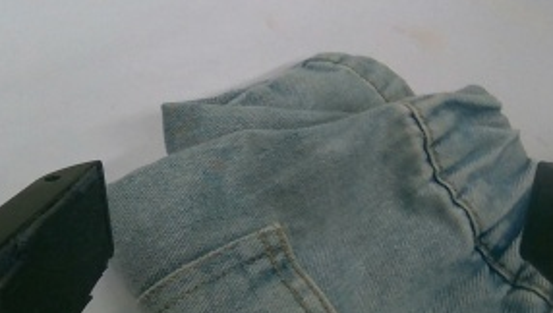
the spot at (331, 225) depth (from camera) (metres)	0.140
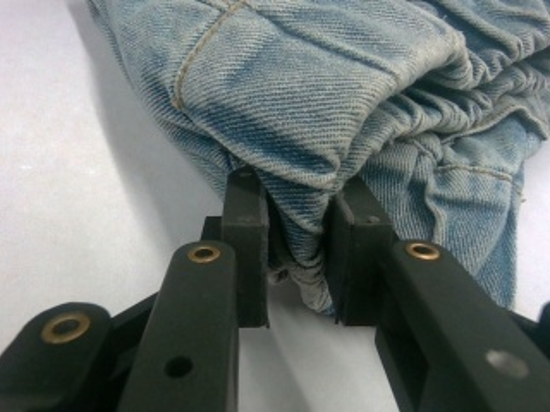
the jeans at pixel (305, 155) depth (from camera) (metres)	0.080
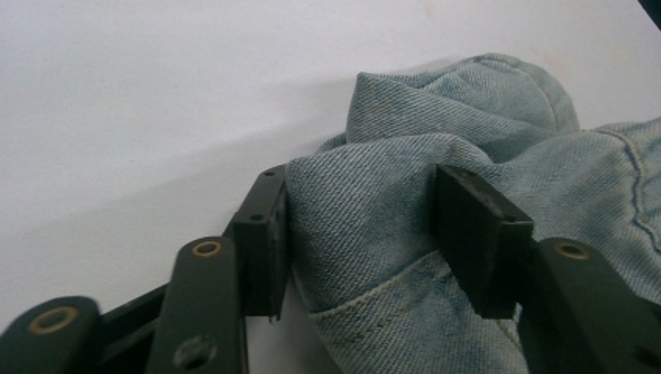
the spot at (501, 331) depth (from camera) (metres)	0.085
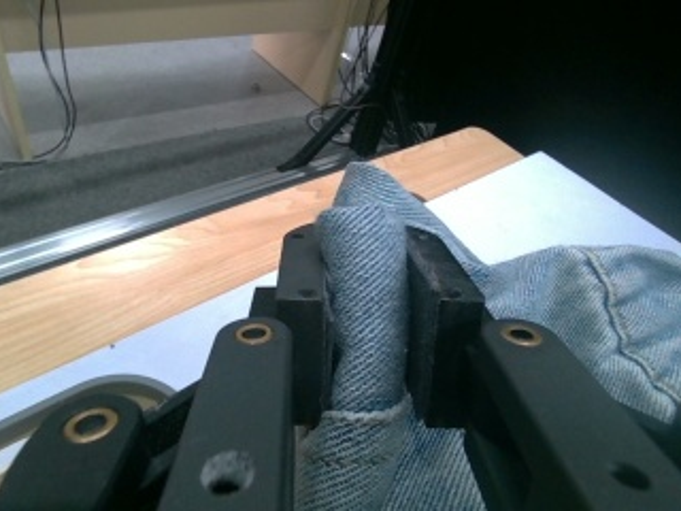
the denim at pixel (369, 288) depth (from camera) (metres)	0.088
